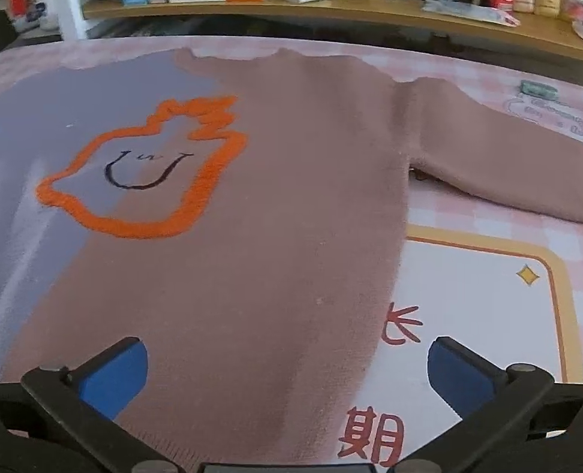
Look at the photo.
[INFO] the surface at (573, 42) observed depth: 44.3 cm
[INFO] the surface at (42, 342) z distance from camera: 20.9 cm
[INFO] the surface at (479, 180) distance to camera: 29.4 cm
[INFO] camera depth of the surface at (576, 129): 36.4 cm
